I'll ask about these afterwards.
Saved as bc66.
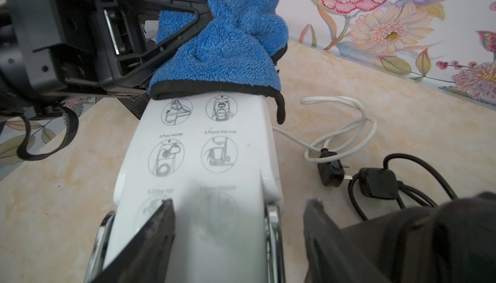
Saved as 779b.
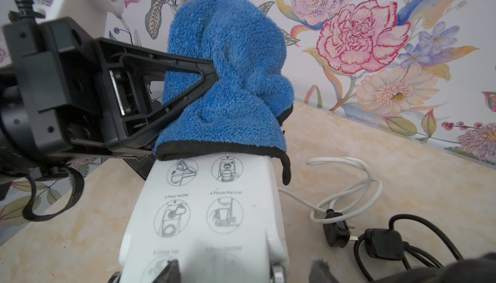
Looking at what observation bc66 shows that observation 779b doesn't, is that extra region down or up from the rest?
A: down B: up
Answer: A
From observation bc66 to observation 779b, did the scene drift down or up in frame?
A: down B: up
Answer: A
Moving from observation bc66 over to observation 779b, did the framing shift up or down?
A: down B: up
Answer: B
